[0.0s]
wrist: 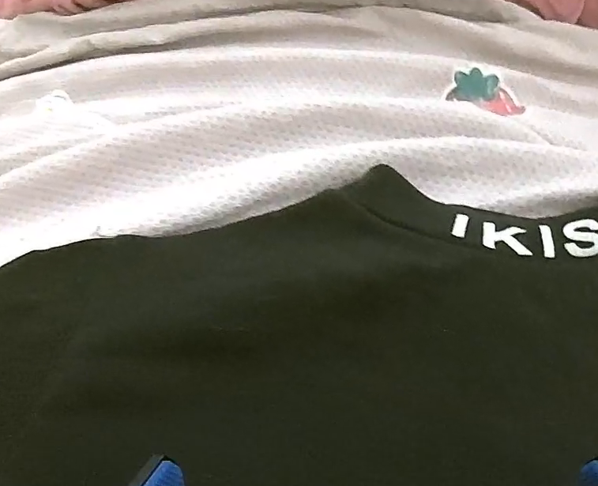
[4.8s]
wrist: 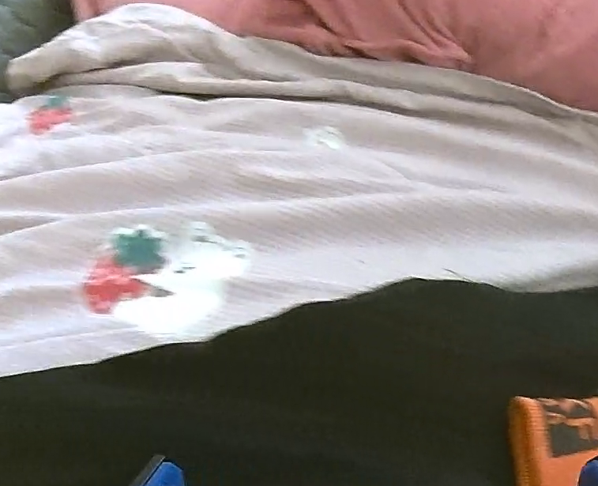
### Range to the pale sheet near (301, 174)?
34.7 centimeters.

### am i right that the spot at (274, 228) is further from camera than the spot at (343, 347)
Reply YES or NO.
YES.

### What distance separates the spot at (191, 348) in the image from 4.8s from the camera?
22.2 centimeters.

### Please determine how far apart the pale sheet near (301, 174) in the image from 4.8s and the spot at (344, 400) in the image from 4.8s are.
19.0 centimeters.

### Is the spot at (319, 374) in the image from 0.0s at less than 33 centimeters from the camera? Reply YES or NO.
YES.

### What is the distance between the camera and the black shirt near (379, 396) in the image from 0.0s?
14.9 centimeters.

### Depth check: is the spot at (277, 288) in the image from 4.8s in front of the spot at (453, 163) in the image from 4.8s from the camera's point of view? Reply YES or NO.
YES.

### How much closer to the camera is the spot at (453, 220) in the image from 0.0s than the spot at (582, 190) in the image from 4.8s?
15.1 centimeters.

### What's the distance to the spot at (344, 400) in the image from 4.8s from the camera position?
19.7 centimeters.

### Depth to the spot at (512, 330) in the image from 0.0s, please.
16.5 centimeters.

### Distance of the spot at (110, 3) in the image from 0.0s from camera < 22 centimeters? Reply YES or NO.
NO.

